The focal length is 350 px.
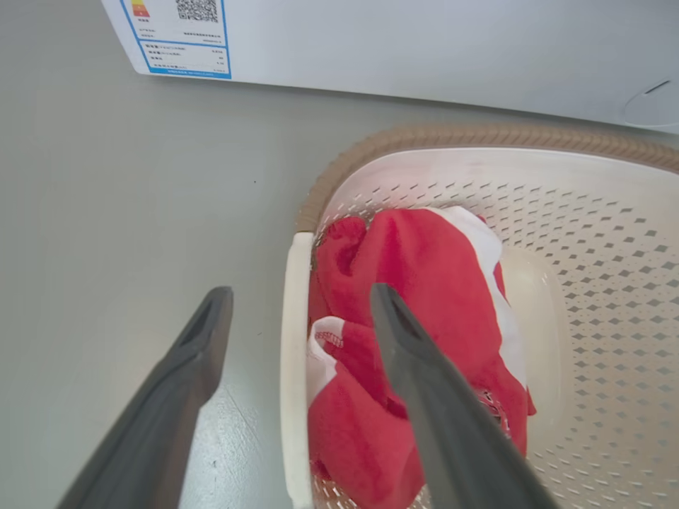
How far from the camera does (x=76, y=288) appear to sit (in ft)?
0.874

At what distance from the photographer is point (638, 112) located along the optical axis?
367 millimetres

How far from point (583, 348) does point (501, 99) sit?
240mm

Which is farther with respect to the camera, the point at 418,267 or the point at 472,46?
the point at 472,46

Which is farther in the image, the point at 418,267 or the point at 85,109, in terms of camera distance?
the point at 85,109

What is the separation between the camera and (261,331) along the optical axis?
29.1 cm

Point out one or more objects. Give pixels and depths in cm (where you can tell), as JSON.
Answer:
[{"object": "garment", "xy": [421, 268], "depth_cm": 21.7}, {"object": "white washer", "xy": [421, 42]}, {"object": "label", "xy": [184, 39]}]

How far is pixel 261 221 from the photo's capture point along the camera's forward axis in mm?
306

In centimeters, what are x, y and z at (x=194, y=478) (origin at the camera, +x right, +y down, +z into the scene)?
(-11.5, 17.9, 26.7)

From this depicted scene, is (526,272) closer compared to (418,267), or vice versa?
(418,267)

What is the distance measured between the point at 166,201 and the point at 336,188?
7.28 inches

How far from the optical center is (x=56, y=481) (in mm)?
241

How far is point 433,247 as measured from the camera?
0.221 metres

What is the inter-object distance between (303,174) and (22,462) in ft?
1.068

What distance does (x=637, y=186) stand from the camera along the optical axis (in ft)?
0.828

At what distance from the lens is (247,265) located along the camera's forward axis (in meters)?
0.298

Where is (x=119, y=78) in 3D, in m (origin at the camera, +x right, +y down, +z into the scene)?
(-0.207, -0.166, 0.299)

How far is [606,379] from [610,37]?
27.2cm
